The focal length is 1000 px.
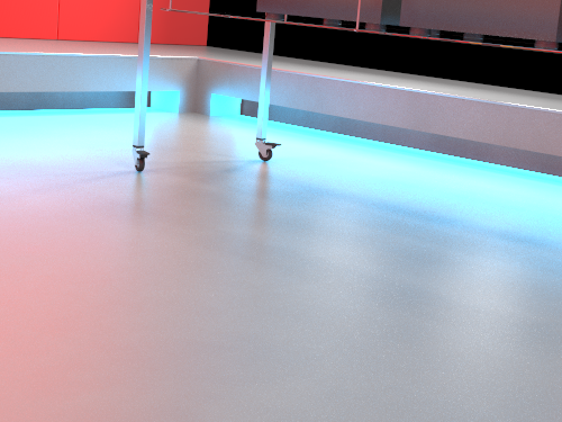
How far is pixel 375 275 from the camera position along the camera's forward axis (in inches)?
79.8

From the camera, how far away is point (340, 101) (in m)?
3.98

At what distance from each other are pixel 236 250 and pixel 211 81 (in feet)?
7.97

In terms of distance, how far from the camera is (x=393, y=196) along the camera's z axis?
9.56 feet

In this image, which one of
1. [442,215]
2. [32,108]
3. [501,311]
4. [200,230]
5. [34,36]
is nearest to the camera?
[501,311]

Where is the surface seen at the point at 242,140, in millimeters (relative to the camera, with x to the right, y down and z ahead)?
(-147, -271, 3808)

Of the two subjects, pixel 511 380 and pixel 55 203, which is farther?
pixel 55 203

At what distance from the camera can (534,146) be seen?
11.2ft

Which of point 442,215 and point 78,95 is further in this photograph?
point 78,95

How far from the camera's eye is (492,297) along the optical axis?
1931 mm

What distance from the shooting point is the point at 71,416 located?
4.11ft

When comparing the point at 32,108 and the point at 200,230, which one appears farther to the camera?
the point at 32,108

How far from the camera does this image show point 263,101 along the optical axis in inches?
130

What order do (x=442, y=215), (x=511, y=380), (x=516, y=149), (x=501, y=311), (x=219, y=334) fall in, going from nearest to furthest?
(x=511, y=380) < (x=219, y=334) < (x=501, y=311) < (x=442, y=215) < (x=516, y=149)

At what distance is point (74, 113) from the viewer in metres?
4.17

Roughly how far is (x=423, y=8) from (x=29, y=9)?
111 inches

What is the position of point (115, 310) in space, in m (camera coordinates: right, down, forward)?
(-0.28, 0.16, 1.68)

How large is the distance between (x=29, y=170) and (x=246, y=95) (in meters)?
1.64

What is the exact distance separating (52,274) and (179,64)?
2.69 metres

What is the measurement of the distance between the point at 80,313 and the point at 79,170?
131 centimetres

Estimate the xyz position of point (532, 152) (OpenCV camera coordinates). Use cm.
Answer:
(93, -22, 365)

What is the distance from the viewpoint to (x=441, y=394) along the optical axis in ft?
4.65

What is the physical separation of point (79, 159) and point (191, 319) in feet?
5.04
